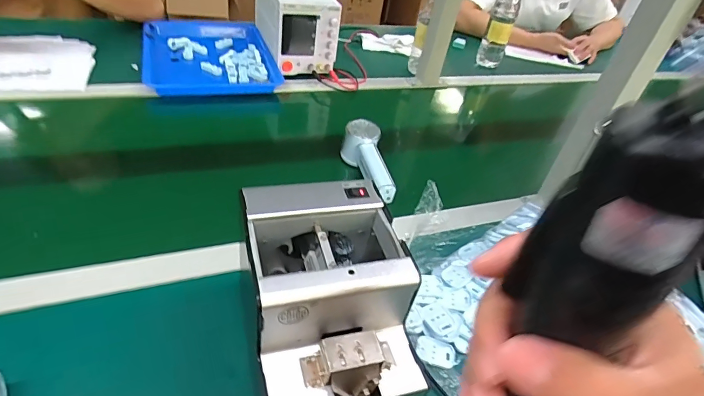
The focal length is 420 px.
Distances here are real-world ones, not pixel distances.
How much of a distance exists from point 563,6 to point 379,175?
133.0cm

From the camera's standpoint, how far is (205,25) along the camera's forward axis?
3.556 feet

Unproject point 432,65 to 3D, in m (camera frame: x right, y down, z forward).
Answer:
(0.188, -0.308, 0.988)

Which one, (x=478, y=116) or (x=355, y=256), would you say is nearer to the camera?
(x=355, y=256)

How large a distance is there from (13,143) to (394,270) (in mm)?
1002

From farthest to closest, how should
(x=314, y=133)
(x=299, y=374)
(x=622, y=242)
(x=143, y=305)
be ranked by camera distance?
1. (x=314, y=133)
2. (x=143, y=305)
3. (x=299, y=374)
4. (x=622, y=242)

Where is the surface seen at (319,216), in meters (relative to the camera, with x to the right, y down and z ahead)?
(-0.029, 0.016, 0.373)

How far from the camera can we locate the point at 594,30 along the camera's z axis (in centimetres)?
140.9

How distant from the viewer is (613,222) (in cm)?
11.6

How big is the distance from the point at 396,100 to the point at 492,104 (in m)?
0.302

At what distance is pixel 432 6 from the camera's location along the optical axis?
967mm

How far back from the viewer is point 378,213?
0.384 meters

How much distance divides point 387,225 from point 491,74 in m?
1.017

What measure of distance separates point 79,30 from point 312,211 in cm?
104.1

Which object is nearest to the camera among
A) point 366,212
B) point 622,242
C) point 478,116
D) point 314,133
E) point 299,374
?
point 622,242

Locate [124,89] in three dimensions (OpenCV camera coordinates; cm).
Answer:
(-42.3, -20.0, 78.5)

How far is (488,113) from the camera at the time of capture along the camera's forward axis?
3.991 feet

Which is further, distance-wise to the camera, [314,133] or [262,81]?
[314,133]

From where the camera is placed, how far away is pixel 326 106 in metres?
1.014

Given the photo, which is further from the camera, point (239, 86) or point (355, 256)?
point (239, 86)

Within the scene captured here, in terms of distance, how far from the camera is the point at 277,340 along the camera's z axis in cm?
32.2

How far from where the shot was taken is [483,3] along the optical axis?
1.424 metres

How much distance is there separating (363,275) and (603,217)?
217 millimetres
